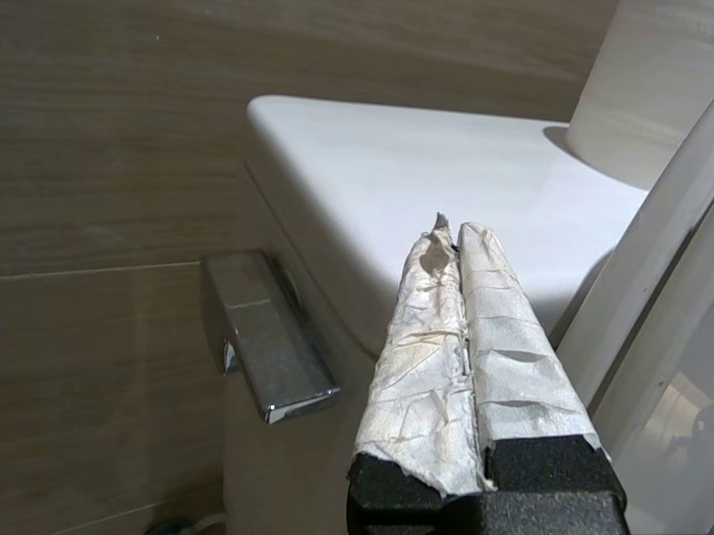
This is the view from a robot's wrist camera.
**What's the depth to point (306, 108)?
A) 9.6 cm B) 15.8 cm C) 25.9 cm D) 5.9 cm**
C) 25.9 cm

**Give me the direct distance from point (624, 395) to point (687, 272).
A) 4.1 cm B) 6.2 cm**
A) 4.1 cm

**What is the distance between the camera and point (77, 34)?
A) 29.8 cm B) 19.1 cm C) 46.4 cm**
A) 29.8 cm

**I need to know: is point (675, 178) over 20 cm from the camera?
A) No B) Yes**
A) No

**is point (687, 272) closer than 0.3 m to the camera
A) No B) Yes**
B) Yes

